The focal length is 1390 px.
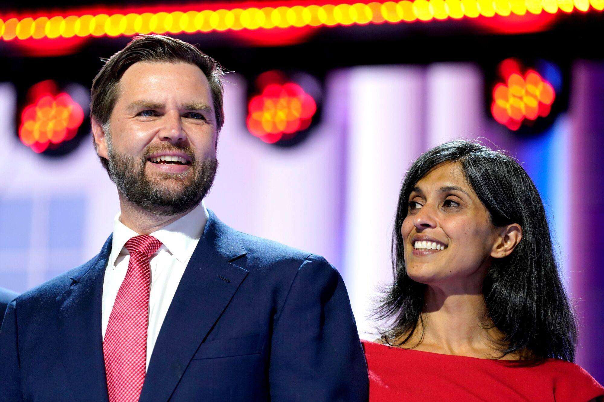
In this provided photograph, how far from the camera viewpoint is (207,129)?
3.59 m

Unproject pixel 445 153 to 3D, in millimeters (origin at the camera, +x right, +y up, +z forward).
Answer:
(432, 144, 4180)

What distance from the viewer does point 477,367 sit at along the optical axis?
3811mm

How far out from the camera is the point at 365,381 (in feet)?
11.1

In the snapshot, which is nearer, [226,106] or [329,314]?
[329,314]

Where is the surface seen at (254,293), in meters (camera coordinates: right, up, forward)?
(-0.11, -0.22, 3.25)

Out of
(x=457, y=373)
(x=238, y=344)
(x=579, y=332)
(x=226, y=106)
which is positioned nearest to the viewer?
(x=238, y=344)

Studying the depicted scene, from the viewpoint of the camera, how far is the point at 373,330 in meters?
4.75

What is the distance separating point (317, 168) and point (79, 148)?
1221mm

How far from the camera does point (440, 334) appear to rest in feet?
13.4

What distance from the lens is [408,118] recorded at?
20.4 feet

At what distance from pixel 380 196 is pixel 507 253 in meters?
2.04

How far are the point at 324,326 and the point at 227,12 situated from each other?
3.19 meters

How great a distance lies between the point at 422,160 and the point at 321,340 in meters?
1.19

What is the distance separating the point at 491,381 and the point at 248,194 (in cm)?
277

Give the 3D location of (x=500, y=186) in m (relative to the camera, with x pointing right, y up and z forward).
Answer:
(0.58, 0.04, 4.04)

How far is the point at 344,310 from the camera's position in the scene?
10.9 feet

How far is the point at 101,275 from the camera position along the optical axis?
3.55 meters

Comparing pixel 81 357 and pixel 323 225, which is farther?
pixel 323 225

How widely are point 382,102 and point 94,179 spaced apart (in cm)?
144

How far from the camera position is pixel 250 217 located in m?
6.32

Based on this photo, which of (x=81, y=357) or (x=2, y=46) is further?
(x=2, y=46)

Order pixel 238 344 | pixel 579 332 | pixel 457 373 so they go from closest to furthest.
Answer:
1. pixel 238 344
2. pixel 457 373
3. pixel 579 332
